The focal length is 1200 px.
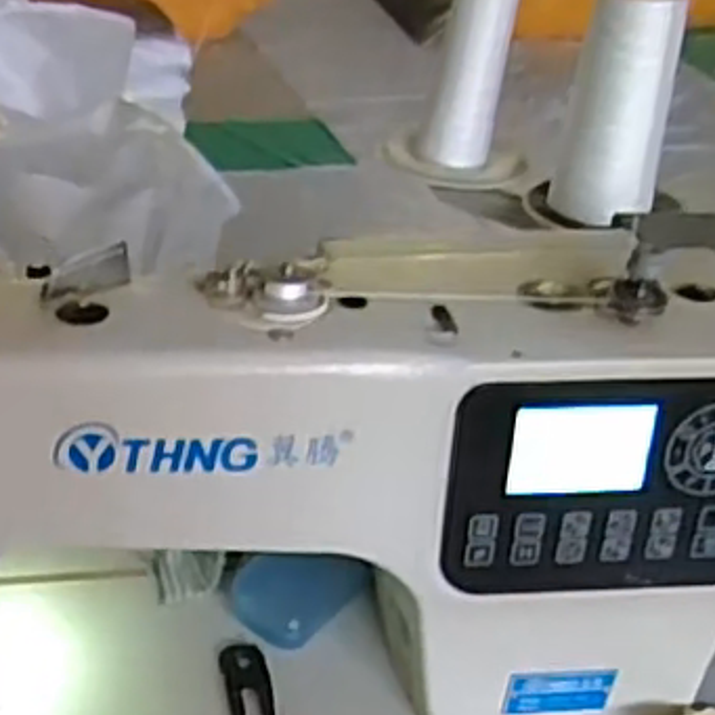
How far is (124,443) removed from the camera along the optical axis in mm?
485

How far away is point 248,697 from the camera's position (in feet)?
2.012

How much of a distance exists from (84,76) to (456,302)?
2.015 m

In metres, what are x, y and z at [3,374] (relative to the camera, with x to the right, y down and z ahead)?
(-0.137, 0.006, 0.457)

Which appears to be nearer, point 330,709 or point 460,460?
point 460,460

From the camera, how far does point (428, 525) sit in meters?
0.527

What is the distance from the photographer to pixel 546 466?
51.6 cm

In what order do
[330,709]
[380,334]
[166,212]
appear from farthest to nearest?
[166,212] → [330,709] → [380,334]

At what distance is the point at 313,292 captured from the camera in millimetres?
521

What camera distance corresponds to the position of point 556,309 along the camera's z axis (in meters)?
0.536

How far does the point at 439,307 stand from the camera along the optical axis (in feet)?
1.727

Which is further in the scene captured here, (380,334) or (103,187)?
(103,187)

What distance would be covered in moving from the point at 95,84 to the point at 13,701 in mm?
1980

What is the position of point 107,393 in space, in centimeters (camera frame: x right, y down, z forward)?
(-10.0, 1.4, 47.5)

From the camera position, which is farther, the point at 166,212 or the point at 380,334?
the point at 166,212

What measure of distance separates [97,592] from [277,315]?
0.832 ft

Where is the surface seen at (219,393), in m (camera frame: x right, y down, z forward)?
(-0.056, 0.015, 0.485)

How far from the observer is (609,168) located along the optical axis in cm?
91.7

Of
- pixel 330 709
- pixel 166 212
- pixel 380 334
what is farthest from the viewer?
pixel 166 212

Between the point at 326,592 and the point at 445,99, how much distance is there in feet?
1.558

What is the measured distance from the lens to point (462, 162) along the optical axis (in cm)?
100.8

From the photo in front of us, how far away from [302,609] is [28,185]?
3.785 ft

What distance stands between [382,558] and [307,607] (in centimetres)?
13.7
